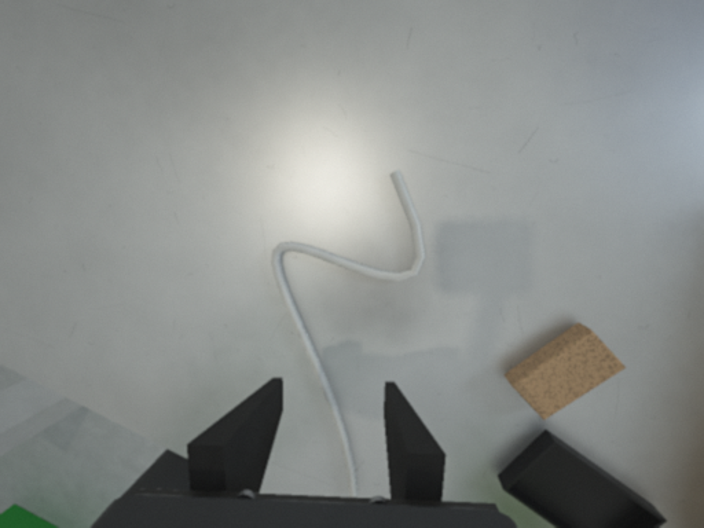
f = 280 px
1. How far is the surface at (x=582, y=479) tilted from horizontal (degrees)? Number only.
0
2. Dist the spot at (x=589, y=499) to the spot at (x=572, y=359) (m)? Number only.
0.102
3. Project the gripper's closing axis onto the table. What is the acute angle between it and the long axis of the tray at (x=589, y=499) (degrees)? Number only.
33
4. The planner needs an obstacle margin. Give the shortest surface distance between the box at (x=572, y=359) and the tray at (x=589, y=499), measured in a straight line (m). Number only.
0.016
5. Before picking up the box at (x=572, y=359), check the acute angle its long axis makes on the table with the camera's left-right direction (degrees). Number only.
44
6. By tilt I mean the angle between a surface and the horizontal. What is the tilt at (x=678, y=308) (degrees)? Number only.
0
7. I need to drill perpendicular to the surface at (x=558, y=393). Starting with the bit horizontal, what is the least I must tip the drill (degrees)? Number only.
90
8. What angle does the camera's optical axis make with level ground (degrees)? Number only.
78
